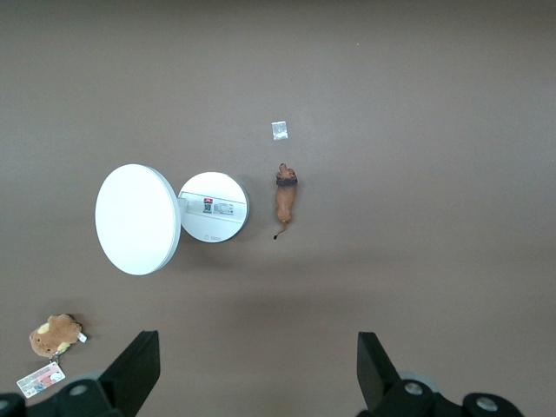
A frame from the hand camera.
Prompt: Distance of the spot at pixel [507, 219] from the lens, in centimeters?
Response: approx. 57.6cm

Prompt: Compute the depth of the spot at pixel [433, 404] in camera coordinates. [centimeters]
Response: approx. 9.8cm

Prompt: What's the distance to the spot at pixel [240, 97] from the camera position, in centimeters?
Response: approx. 57.2cm

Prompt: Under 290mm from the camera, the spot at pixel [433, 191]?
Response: no

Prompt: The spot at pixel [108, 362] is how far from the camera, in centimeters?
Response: approx. 62.0cm

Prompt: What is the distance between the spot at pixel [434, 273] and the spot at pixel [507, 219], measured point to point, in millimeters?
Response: approx. 155mm

